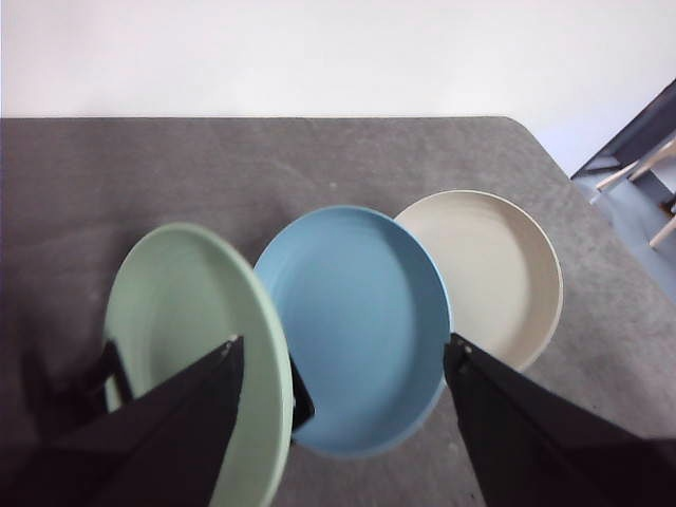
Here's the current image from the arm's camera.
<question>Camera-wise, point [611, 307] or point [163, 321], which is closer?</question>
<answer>Point [163, 321].</answer>
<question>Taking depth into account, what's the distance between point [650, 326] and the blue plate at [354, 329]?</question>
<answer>About 620 mm.</answer>
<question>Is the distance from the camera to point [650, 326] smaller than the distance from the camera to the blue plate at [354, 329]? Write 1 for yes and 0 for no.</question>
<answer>0</answer>
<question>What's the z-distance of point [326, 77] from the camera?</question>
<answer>About 671 mm.</answer>
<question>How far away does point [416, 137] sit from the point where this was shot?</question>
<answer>About 821 mm.</answer>
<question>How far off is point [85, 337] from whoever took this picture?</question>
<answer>About 411 mm.</answer>
